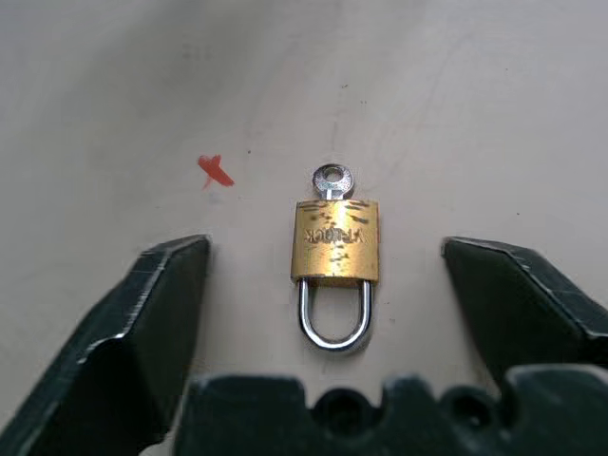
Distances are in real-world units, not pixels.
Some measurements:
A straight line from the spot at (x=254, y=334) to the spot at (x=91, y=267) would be 50 mm long.
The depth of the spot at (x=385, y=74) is 135 mm.
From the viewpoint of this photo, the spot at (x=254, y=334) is 97 mm away.
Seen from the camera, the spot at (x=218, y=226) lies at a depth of 111 mm.
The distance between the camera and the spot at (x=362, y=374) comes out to 92 mm.
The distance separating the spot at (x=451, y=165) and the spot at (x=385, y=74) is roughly 43 mm.
